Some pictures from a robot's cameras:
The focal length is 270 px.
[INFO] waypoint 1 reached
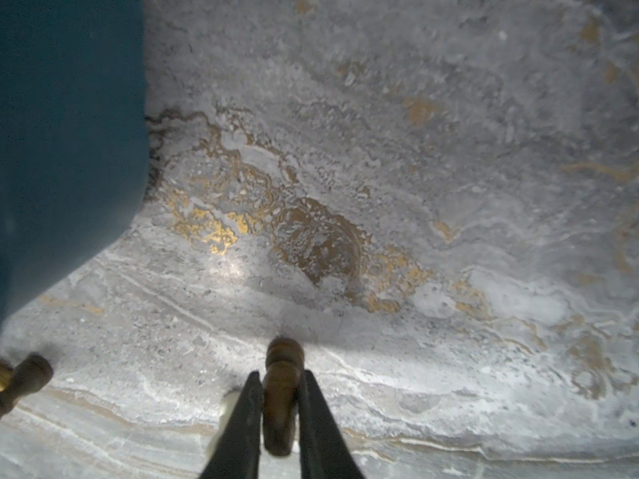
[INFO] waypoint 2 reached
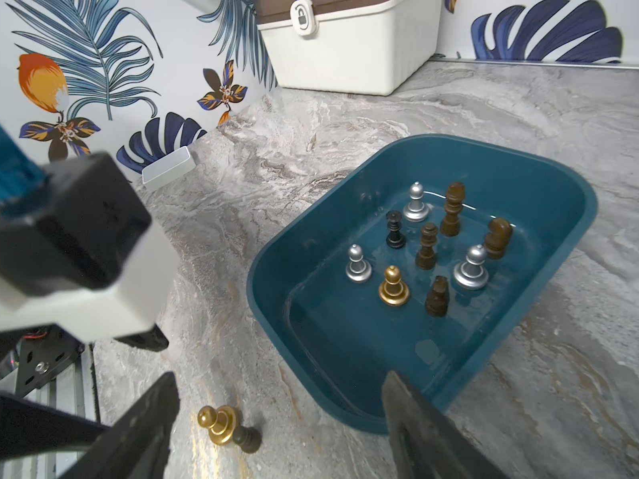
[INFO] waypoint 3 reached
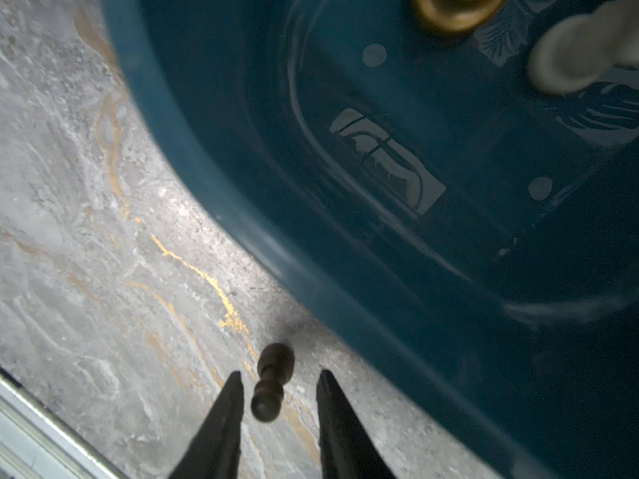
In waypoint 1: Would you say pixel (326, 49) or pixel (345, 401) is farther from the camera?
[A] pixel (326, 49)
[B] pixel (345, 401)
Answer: B
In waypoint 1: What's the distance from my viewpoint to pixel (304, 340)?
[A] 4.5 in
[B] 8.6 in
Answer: A
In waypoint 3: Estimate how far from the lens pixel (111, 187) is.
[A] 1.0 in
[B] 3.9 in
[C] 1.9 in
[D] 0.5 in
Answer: B
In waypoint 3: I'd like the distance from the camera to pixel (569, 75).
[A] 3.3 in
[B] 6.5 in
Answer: A
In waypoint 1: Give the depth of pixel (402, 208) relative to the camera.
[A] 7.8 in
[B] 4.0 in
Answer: B
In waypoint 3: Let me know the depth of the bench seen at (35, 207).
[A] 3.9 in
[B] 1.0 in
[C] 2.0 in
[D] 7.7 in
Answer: A
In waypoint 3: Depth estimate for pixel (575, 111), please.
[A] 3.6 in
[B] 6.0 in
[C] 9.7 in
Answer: A
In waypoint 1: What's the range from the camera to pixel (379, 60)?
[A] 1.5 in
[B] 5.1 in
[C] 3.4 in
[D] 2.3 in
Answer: C
